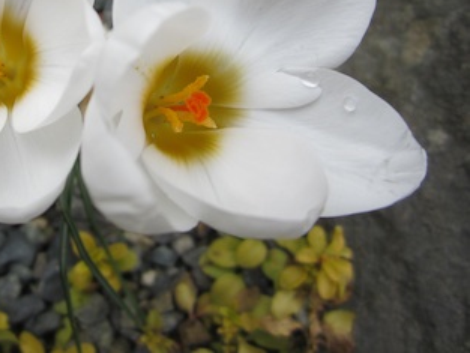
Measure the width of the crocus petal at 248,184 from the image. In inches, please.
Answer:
0.6 in
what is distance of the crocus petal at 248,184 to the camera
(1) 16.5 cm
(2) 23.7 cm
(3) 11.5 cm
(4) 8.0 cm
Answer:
(1) 16.5 cm
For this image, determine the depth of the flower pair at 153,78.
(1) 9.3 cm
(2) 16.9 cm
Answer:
(2) 16.9 cm
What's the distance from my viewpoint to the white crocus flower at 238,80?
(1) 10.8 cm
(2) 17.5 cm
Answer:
(2) 17.5 cm
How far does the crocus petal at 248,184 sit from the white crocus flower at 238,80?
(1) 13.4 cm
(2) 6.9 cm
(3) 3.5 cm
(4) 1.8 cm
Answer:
(4) 1.8 cm
